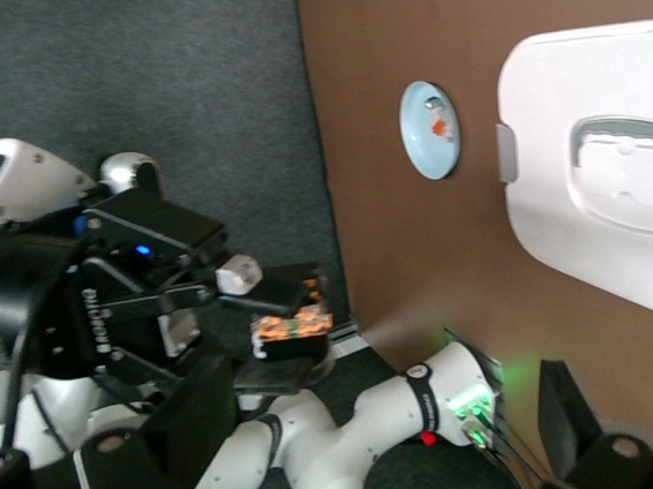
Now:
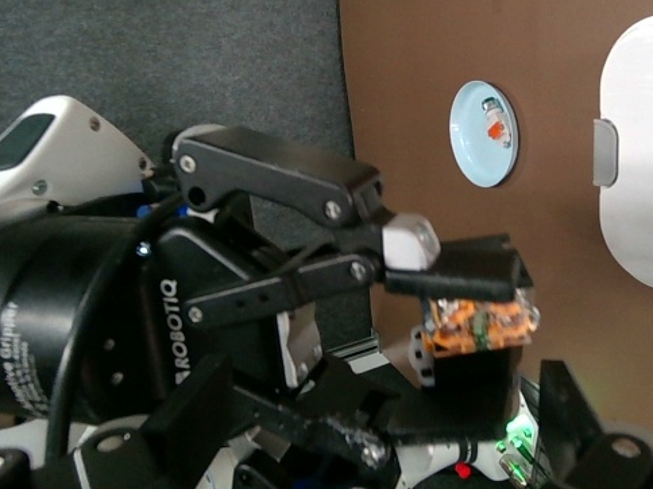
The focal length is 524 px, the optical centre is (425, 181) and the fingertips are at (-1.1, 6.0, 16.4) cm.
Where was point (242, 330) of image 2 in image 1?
[137, 323]
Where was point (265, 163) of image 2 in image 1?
[142, 227]
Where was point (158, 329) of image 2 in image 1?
[83, 318]
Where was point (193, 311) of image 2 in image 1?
[105, 311]
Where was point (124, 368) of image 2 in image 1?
[62, 343]
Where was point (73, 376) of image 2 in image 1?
[26, 350]
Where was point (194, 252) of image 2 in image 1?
[105, 273]
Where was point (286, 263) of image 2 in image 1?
[162, 285]
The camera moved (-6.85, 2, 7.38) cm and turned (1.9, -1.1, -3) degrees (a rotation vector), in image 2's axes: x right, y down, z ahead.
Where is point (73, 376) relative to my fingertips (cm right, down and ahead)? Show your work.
Match in image 1: (26, 350)
Lens distortion: small
With the camera's turn undone = (26, 350) rotated by (-1.9, 1.1, 3) degrees = (29, 346)
Parallax in x = 29 − 73 = -44 px
Pixels from centre = 29 − 425 = -396 px
Depth = (focal length × move right − pixels from centre × move ahead) / parallax = (524 × (-6.85) − (-396) × 7.38) / (-44) = (-3589.4 − (-2922.48)) / (-44) = -666.92 / (-44) = 15.2 cm
Right of the camera ≈ -10.4 cm
Down from the camera ≈ 5.7 cm
From the fingertips = (right, down, depth) − fingertips = (-10.4, 5.7, 15.2) − (-1.1, 6.0, 16.4) = (-9.3, -0.3, -1.2) cm
Between the fingers? no
